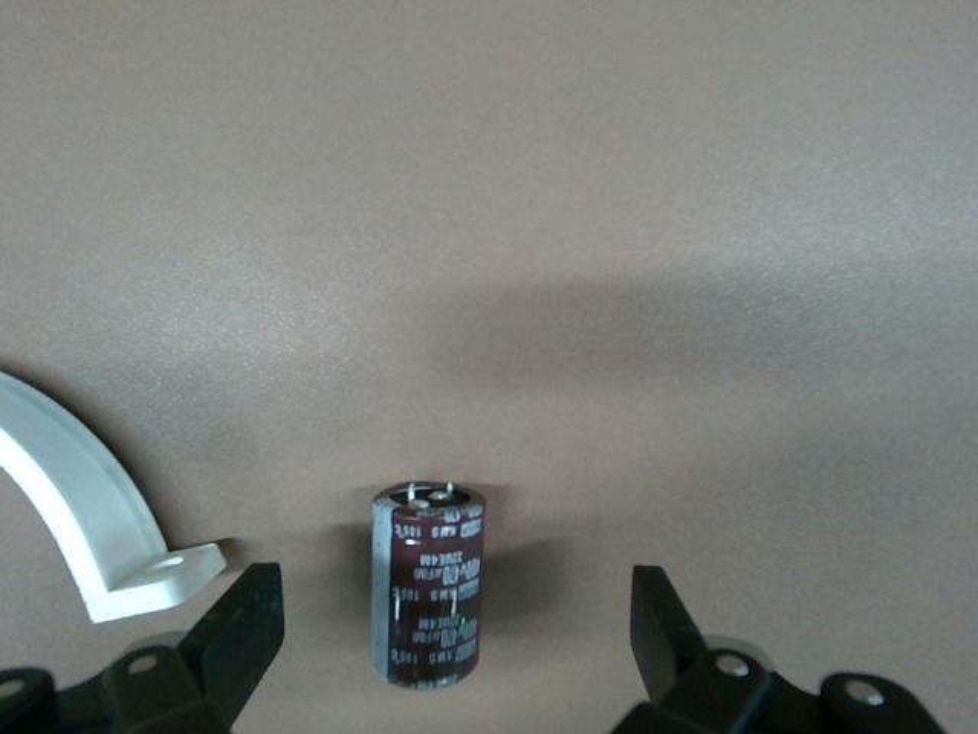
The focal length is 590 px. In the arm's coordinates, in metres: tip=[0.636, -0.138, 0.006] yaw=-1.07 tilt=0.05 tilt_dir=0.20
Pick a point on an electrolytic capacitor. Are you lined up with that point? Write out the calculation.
Electrolytic capacitor: at (428, 586)
Going straight down, the gripper lands at: (456, 597)
Offset right in the image ≈ -0.006 m
Offset up in the image ≈ 0.010 m
Image right, in the arm's axes = (cos(yaw), sin(yaw)) = (cos(-1.07), sin(-1.07)) = (0.480, -0.877)
Image up, in the arm's axes = (-sin(yaw), cos(yaw)) = (0.877, 0.480)
Move = offset right × image right + offset up × image up = -0.006 × (0.480, -0.877) + 0.010 × (0.877, 0.480) = (0.006, 0.010) m
Target = tip + move = (0.636, -0.138) + (0.006, 0.010) = (0.642, -0.128) m
Distance to move = √(0.006² + 0.010²) = 0.012 m
Lined up (within 0.02 m)? 0.012 < 0.02, so yes
